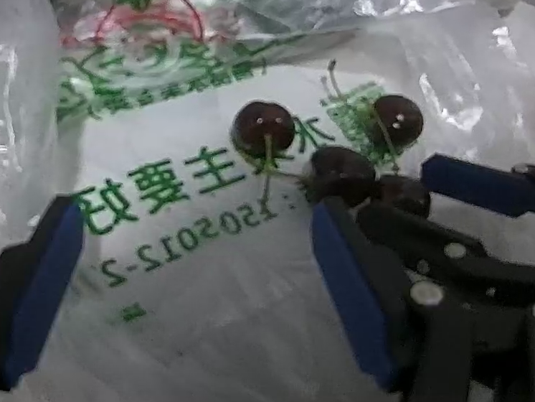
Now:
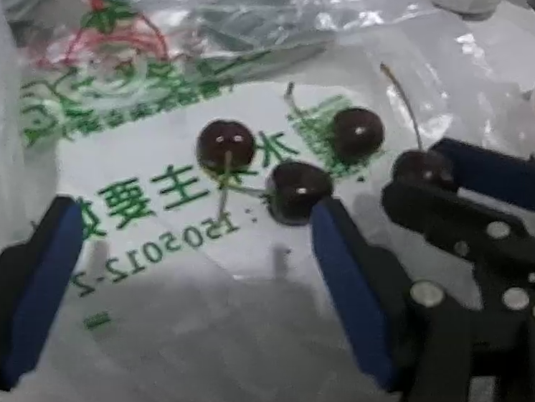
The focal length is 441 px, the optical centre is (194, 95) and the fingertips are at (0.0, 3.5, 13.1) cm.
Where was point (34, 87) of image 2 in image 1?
[59, 64]
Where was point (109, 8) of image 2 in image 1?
out of view
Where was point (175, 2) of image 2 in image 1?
out of view
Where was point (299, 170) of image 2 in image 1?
[341, 155]
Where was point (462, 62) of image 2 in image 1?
[494, 55]
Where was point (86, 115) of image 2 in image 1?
[115, 94]
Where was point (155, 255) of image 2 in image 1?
[191, 242]
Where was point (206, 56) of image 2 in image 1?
[242, 37]
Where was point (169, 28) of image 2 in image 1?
[205, 7]
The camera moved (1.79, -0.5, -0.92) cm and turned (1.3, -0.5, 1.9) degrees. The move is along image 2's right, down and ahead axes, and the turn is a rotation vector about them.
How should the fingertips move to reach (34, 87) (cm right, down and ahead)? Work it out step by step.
Same point in image 1: (59, 64)
Lens distortion: too large to triangulate
Depth by eye ≈ 19.8 cm
Right of the camera ≈ -7.6 cm
Down from the camera ≈ -0.4 cm
Offset = (right, down, depth) - fingertips = (-7.6, -0.4, 19.8) - (0.0, 3.5, 13.1) = (-7.6, -3.9, 6.7) cm
Is that point where the fingertips would close? no
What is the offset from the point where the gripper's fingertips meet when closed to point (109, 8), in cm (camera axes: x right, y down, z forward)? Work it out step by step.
Same point in image 1: out of view, so can't triangulate
Depth by eye ≈ 19.9 cm
Right of the camera ≈ -4.0 cm
Down from the camera ≈ -4.1 cm
Offset = (right, down, depth) - fingertips = (-4.0, -4.1, 19.9) - (0.0, 3.5, 13.1) = (-4.0, -7.6, 6.8) cm
Is that point where the fingertips would close? no
